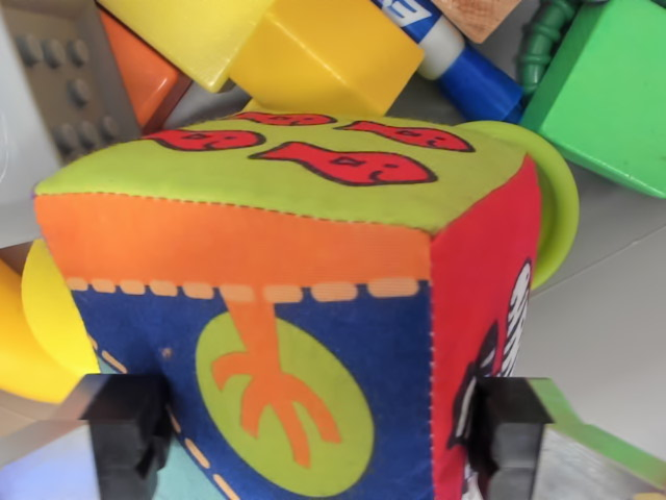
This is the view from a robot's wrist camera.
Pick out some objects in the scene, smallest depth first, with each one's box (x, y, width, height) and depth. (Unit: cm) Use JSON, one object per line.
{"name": "yellow block", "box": [231, 0, 191, 116], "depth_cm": 14.1}
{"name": "yellow block", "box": [22, 240, 77, 137], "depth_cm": 14.3}
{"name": "green block", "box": [521, 0, 145, 198], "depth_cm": 14.8}
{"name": "yellow plastic toy", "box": [0, 241, 99, 162], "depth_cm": 14.9}
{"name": "yellow block", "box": [99, 0, 174, 92], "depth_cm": 15.0}
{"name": "lime green ring", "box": [460, 121, 120, 168], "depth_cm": 15.1}
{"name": "orange block", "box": [100, 10, 91, 123], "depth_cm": 15.6}
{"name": "blue marker", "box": [372, 0, 150, 123], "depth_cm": 16.4}
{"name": "yellow block", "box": [0, 260, 80, 143], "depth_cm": 16.9}

